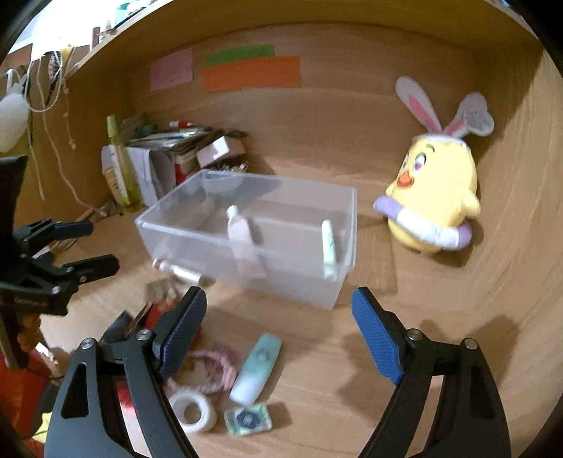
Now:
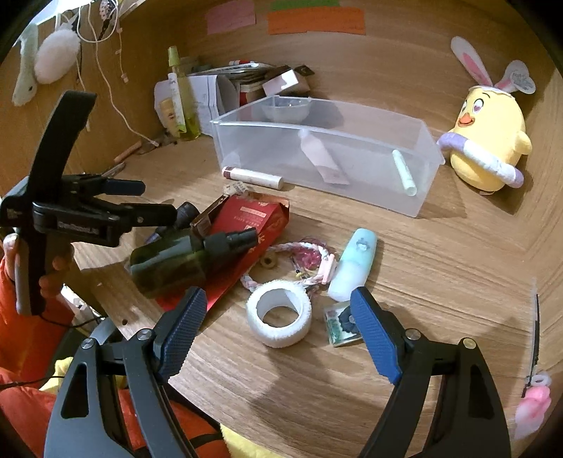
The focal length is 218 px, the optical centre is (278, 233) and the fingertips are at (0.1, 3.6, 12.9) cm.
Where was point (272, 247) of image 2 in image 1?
[188, 354]
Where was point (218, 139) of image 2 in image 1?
[145, 235]
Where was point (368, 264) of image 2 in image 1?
[267, 372]
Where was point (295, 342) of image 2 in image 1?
[200, 435]
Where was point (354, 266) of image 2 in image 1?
[253, 375]
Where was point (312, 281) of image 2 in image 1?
[217, 387]
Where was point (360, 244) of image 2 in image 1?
[260, 354]
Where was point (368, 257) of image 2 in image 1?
[267, 365]
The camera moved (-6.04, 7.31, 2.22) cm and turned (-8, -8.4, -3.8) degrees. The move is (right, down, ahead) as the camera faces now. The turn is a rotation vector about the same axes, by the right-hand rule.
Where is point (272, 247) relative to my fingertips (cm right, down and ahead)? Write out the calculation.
Match in image 1: (188, 354)
Lens distortion: too large to triangulate
Depth ≈ 17.8 cm
Right of the camera = (x − centre x) × depth ÷ focal length = (272 − 278) × 17.8 ÷ 218 = -0.5 cm
Down from the camera = (y − centre y) × depth ÷ focal length = (247 − 233) × 17.8 ÷ 218 = 1.1 cm
Offset = (right, down, depth) − fingertips = (-0.5, 1.1, 17.8) − (0.1, 3.6, 12.9) = (-0.6, -2.5, 4.9) cm
Would closing now pinch that exact spot? no
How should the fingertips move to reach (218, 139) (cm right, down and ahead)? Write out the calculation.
Match in image 1: (145, 235)
Lens distortion: too large to triangulate
Depth ≈ 24.6 cm
Right of the camera ≈ -7.4 cm
Down from the camera ≈ -11.7 cm
Offset = (right, down, depth) − fingertips = (-7.4, -11.7, 24.6) − (0.1, 3.6, 12.9) = (-7.5, -15.3, 11.7) cm
Would closing now pinch that exact spot? no
